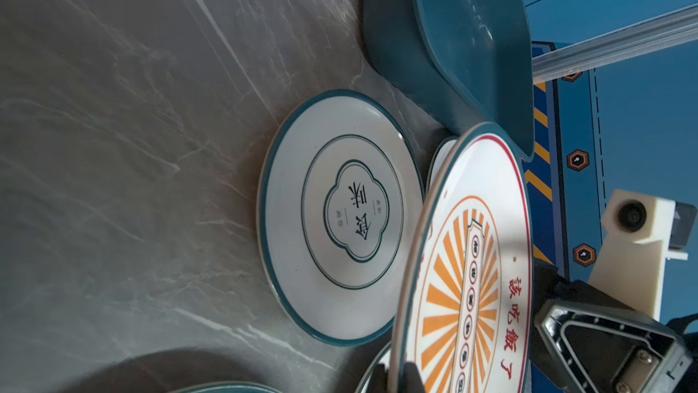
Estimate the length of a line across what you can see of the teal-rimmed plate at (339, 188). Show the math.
Physical size: about 17.2 cm
Edge pixels: (306, 331), (365, 96)
Size in pixels = sqrt((365 - 306)^2 + (331 - 96)^2) = 242 px
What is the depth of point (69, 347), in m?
0.126
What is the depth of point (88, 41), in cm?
13.6
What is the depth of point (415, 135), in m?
0.348
